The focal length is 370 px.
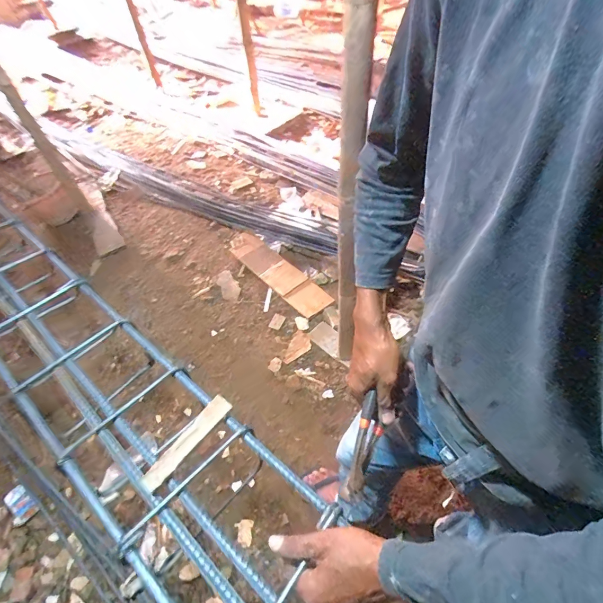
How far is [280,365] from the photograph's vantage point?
54.47 inches

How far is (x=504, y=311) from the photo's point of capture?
0.264 metres

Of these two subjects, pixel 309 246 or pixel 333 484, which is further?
pixel 309 246

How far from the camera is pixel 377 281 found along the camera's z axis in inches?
18.77

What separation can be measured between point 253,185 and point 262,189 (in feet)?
0.244

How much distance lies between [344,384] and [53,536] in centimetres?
101.5

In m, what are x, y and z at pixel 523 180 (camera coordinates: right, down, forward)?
(0.137, -0.075, 0.225)

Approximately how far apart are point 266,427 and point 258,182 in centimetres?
135.7

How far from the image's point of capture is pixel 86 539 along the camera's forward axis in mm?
1075

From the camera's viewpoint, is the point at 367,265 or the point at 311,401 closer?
the point at 367,265

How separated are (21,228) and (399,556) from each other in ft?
3.131

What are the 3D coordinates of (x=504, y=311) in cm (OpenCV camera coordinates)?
(14.7, 0.7, 26.5)

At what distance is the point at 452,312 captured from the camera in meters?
0.314

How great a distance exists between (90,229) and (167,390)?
3.326 ft

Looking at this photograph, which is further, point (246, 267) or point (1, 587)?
point (246, 267)

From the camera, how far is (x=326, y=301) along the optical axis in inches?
60.61

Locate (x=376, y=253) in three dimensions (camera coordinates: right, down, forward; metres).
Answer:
(0.097, -0.062, 0.471)

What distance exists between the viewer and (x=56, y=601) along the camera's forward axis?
1.017m

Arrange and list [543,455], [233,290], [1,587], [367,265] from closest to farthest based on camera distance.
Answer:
[543,455], [367,265], [1,587], [233,290]

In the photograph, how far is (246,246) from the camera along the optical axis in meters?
1.718

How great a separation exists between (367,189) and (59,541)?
1.341m

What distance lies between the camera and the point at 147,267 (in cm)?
169.7

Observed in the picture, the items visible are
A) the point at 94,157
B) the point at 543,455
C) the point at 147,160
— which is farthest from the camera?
the point at 94,157
